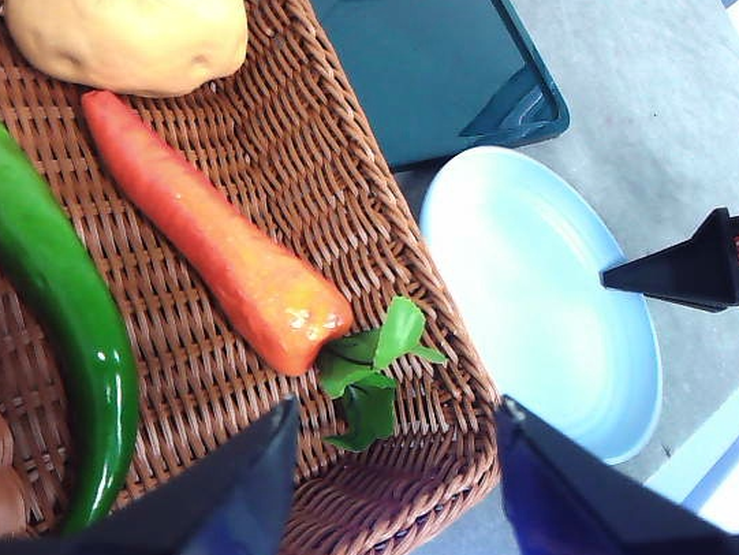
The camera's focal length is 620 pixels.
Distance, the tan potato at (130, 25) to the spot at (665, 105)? 56.2 cm
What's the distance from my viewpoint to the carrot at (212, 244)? 24.9 cm
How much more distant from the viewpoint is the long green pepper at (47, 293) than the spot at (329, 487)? 12.1 cm
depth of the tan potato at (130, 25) 24.4 cm
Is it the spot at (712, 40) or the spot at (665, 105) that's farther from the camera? the spot at (712, 40)
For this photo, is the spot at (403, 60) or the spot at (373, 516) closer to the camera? the spot at (373, 516)
